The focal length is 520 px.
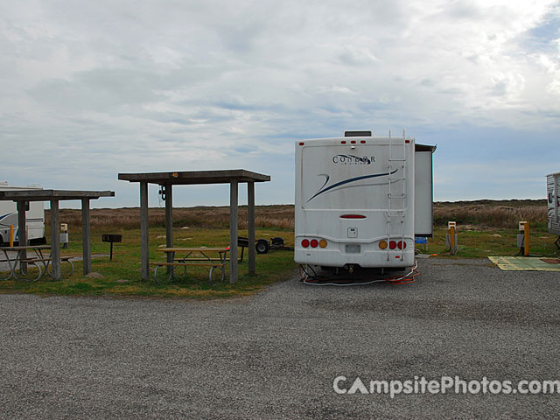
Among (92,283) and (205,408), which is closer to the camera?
(205,408)

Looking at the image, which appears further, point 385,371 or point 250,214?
point 250,214

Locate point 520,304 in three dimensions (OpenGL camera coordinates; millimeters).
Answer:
(3654, -1431, -8003)

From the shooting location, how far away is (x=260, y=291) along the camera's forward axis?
9322 mm

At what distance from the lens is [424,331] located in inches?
246

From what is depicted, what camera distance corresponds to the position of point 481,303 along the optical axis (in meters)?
8.08

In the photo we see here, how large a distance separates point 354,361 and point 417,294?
4267mm

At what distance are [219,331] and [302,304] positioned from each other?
209 cm

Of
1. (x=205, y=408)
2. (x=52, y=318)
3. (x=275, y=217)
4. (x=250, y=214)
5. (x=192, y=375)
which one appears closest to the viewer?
(x=205, y=408)

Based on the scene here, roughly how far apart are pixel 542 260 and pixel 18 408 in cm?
1380

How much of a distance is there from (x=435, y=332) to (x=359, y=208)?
3.76 meters

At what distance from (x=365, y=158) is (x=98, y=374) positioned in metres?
6.42

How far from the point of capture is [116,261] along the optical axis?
583 inches

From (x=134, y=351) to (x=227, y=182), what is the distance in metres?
5.63

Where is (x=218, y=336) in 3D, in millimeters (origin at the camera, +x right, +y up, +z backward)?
(-715, -1464, -6009)

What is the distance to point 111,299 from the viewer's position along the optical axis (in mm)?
8610

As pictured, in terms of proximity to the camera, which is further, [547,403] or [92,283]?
[92,283]

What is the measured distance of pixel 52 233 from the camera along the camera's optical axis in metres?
10.8

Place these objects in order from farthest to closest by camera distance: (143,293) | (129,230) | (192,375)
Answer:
(129,230)
(143,293)
(192,375)

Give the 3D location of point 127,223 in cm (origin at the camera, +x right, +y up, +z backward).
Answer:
(-1082, -96, -3664)

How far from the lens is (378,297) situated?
8.66m

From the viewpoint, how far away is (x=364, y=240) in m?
9.61

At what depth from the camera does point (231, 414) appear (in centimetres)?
381
